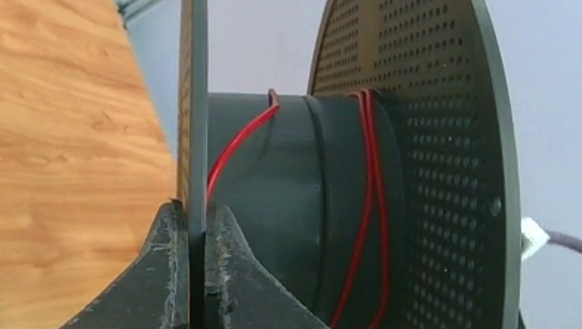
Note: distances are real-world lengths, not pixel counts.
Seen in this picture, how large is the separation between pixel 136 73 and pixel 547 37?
568 millimetres

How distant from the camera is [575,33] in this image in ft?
2.804

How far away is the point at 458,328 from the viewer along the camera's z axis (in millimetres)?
149

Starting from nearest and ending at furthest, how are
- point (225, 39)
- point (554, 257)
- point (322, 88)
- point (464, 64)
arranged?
point (464, 64)
point (322, 88)
point (554, 257)
point (225, 39)

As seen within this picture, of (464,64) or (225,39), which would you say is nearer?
(464,64)

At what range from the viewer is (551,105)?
85.8 cm

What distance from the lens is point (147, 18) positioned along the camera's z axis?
3.493 ft

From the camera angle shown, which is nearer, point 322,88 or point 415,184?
point 415,184

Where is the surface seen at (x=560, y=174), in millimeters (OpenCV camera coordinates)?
(332, 11, 850)

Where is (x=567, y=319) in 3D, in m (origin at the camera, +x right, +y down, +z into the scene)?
(0.335, 0.189, 0.842)

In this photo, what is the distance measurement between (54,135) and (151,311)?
2.158 feet

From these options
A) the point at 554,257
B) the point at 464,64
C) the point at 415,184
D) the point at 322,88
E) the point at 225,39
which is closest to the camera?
the point at 464,64

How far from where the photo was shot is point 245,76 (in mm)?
1004

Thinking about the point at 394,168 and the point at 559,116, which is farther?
the point at 559,116

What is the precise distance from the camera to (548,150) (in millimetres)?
856

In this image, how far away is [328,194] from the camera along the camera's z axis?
0.181m

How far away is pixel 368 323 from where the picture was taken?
0.189 meters

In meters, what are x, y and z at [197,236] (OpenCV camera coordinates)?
(-0.018, 0.013, 0.120)

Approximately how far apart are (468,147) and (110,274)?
1.940ft

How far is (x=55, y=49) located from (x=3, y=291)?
35.5 centimetres

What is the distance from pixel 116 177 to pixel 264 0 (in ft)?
1.291

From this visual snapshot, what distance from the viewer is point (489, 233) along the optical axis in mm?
138

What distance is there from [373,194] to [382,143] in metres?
0.015
